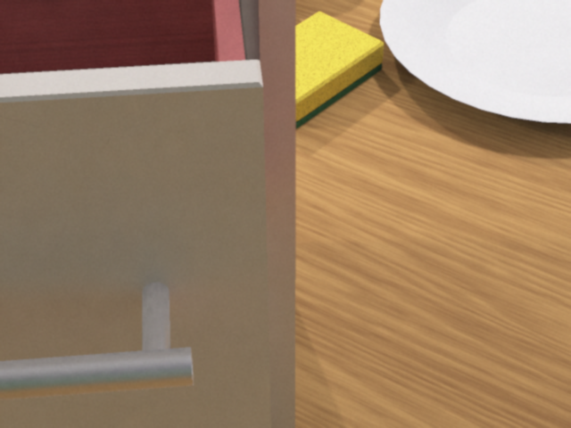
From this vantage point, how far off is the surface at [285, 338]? 54.5 cm
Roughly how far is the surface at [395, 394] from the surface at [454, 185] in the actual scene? 18.6 cm
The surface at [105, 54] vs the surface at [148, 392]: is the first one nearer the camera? no
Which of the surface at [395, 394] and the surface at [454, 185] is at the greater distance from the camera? the surface at [454, 185]
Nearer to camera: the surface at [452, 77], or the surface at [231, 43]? the surface at [231, 43]
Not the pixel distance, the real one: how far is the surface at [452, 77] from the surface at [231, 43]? 50.4 cm
